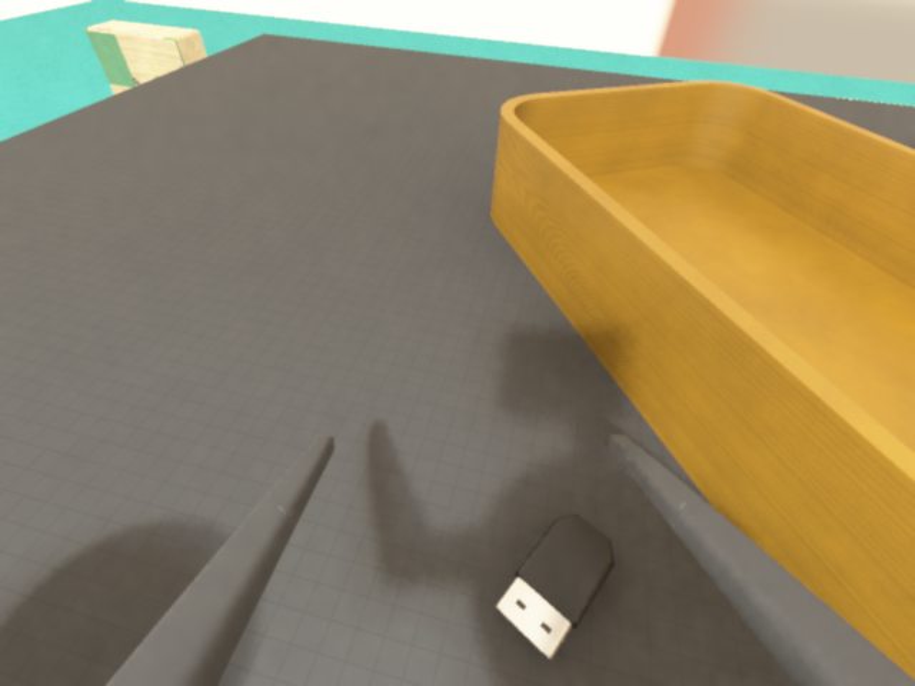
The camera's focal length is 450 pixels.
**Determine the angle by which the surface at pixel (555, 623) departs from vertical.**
about 90°

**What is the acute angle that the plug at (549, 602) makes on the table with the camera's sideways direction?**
about 49°

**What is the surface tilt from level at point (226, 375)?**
about 0°

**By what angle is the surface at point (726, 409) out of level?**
about 90°

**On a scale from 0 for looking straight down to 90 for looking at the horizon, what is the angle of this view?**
about 44°

